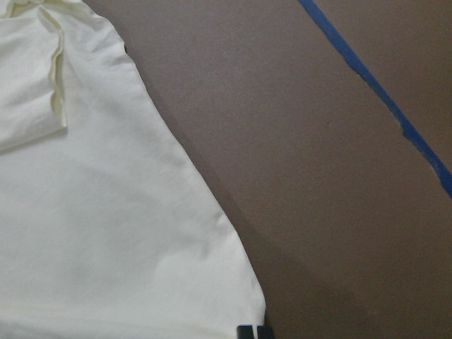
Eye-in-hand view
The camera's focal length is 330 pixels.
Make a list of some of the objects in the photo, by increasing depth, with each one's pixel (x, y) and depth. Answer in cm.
1. white cloth shirt: [109, 229], 23.1 cm
2. blue tape strip: [409, 132], 23.1 cm

